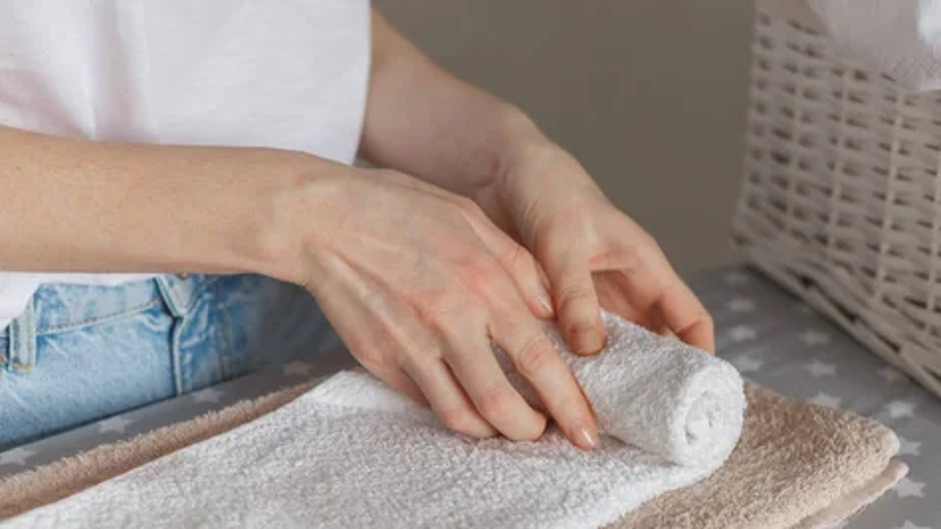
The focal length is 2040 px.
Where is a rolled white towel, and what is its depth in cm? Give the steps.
Pixel: (660, 395)
Edge pixels: (547, 333), (739, 434)
Size in pixels = √((739 − 547)² + (434 − 333)²) = 217 px
Actual size ≈ 8.8 cm
Depth = focal length × actual size / size in pixels = 2040 × 8.8 / 217 = 82.7 cm
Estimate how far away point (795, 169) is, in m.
1.022
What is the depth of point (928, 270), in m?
0.939
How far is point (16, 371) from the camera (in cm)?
91.1
